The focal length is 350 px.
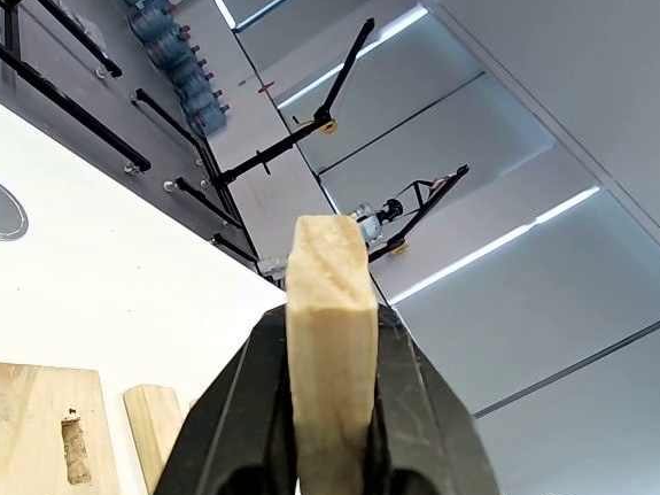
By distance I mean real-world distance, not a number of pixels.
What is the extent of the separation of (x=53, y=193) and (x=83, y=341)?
153 mm

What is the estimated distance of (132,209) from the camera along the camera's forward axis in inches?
17.59

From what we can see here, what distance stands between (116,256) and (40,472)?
0.237 m

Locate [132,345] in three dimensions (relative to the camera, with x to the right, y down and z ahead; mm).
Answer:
(-179, 89, 315)

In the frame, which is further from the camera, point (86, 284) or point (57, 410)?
point (86, 284)

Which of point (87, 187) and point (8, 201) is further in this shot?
point (87, 187)

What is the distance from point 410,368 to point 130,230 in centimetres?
43.3

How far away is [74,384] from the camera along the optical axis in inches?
8.36

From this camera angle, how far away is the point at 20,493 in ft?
0.499

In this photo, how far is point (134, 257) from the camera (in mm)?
394

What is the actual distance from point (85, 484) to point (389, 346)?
21.5 centimetres

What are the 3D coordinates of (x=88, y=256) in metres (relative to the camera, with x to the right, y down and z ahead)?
(-0.224, 0.009, 0.330)

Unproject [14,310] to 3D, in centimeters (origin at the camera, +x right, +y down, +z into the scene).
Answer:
(-21.2, 4.3, 23.5)

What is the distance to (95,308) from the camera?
0.301 metres

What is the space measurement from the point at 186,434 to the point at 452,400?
0.148 feet

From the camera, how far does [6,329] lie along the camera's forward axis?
0.223 m

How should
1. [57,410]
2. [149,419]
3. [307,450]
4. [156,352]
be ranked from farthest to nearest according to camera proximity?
1. [156,352]
2. [149,419]
3. [57,410]
4. [307,450]

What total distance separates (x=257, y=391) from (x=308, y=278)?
0.072 feet

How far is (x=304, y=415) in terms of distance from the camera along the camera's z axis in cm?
5.8

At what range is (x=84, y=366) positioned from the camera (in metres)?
0.258

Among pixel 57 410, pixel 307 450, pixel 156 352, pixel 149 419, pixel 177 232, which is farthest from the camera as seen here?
pixel 177 232

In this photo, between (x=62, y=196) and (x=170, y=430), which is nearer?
(x=170, y=430)

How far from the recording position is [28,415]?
0.178 m
